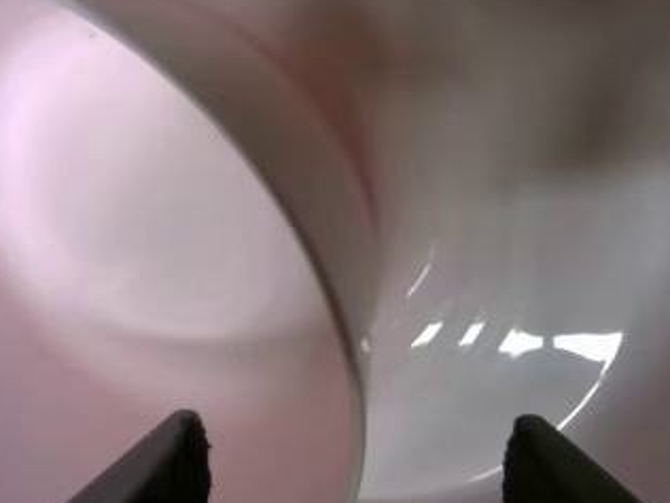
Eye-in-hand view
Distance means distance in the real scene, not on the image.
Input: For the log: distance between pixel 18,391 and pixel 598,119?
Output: The vector from pixel 18,391 to pixel 598,119 has a length of 140 mm.
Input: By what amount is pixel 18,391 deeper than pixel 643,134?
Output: Depth-wise, pixel 18,391 exceeds pixel 643,134 by 55 mm.
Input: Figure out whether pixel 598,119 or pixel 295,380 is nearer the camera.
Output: Checking pixel 295,380 against pixel 598,119, the one with less depth is pixel 598,119.
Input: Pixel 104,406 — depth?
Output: Along the camera's viewing axis, pixel 104,406 is 171 mm out.
